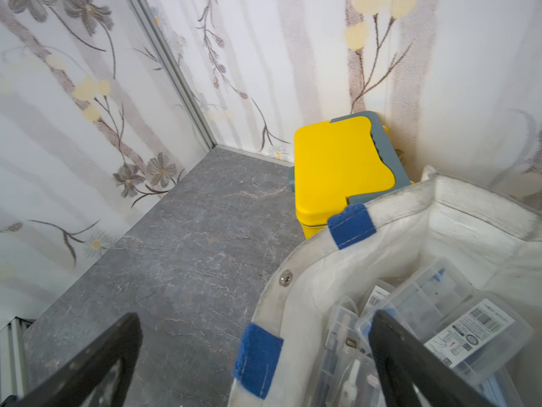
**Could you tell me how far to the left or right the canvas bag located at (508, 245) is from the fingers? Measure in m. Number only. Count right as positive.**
0.206

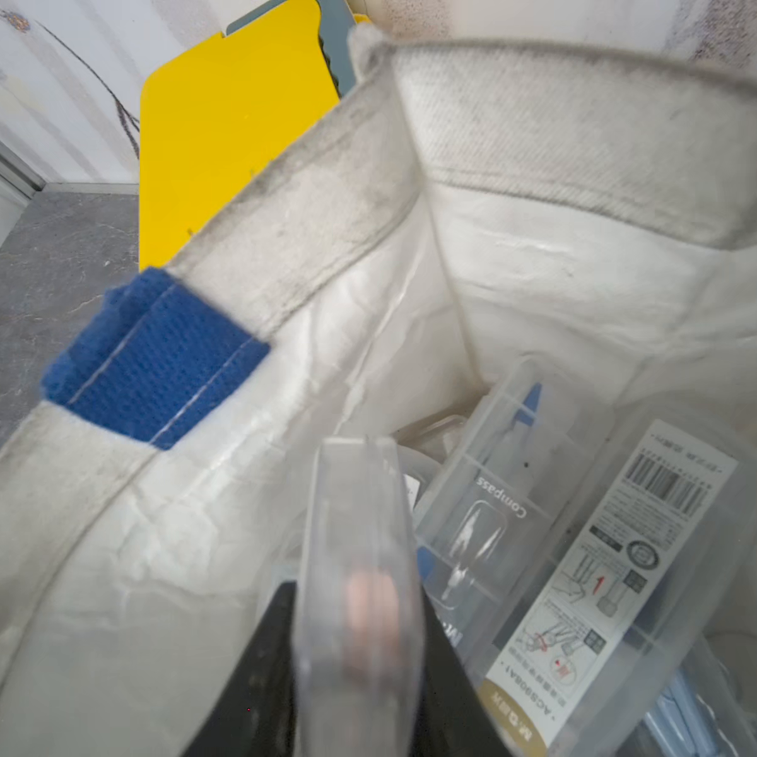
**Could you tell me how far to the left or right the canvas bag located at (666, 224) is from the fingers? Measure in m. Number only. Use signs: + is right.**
0.062

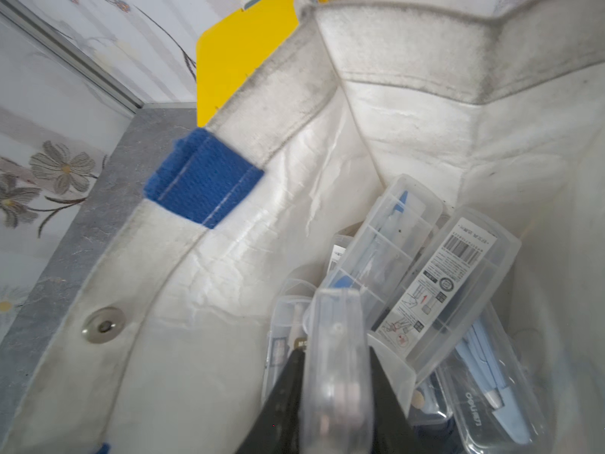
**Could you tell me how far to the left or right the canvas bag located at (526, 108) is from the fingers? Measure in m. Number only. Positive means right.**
0.074

